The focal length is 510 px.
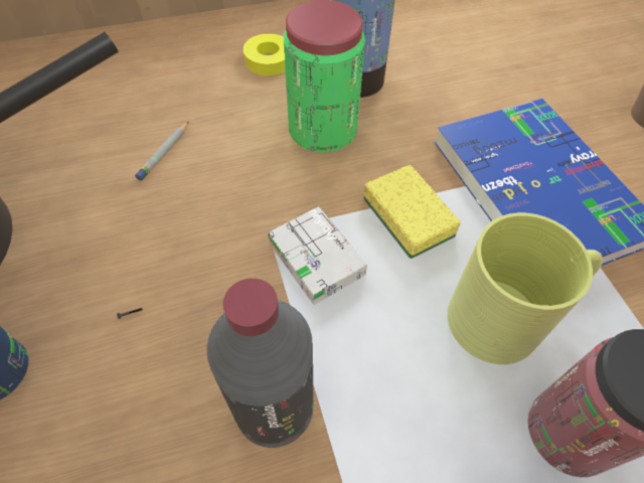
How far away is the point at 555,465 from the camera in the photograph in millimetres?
403

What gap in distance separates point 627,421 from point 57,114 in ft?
2.228

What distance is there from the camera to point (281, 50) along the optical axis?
69.7 centimetres

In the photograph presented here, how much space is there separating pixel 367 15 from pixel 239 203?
259 mm

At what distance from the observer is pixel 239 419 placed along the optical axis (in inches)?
14.62

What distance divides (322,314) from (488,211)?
22.2 centimetres

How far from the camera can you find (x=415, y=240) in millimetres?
509

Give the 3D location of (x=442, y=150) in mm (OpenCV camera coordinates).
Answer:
(147, -111, 615)

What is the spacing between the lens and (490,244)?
44.9 cm

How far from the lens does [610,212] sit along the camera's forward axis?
534 millimetres

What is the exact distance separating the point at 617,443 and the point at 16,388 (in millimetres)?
477

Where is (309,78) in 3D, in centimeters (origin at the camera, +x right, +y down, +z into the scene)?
(-1.3, -16.8, 52.3)

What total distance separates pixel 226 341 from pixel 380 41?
0.452 meters

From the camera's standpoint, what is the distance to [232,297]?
282 millimetres

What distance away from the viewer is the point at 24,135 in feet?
2.052

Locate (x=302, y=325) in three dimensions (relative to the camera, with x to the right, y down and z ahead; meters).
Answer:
(-0.013, 0.054, 0.327)

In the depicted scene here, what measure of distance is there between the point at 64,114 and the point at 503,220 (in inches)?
21.52

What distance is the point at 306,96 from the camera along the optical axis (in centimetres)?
54.3
